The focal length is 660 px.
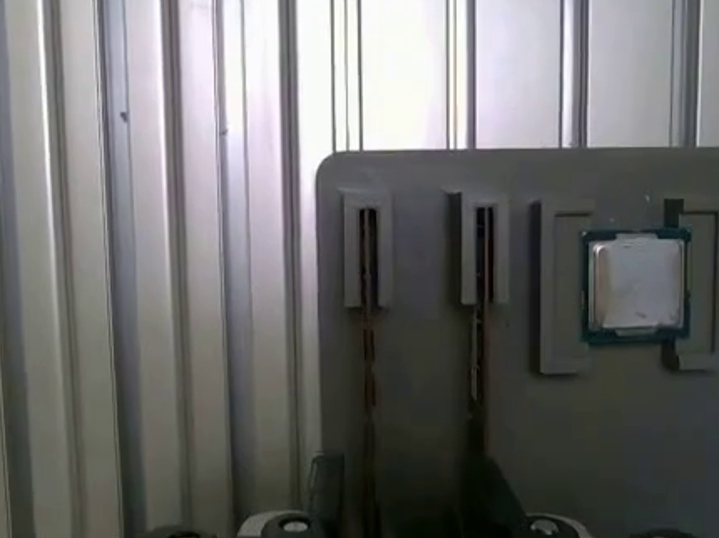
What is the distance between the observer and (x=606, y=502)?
232 millimetres

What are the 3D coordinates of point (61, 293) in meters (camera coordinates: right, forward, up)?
(-0.104, 0.228, -0.008)

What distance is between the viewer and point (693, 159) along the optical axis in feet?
0.731

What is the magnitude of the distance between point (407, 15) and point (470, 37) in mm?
23

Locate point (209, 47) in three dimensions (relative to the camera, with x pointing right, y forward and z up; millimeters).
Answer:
(-51, 223, 75)

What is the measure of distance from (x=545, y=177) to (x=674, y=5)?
0.250ft

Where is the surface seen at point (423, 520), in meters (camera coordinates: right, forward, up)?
(0.022, 0.230, -0.088)

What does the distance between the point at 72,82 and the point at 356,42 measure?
3.83 inches

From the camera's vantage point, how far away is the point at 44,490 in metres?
0.234

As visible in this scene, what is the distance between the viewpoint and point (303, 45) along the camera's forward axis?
224 mm

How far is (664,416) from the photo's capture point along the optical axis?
0.230 metres

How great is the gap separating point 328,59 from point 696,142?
0.131 meters

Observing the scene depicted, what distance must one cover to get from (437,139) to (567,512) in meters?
0.138

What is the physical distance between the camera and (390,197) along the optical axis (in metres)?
0.213

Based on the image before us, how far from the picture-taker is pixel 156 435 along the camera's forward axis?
9.18 inches

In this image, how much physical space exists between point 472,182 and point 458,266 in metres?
0.028

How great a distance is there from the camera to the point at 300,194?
0.228m

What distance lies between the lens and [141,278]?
0.749 ft
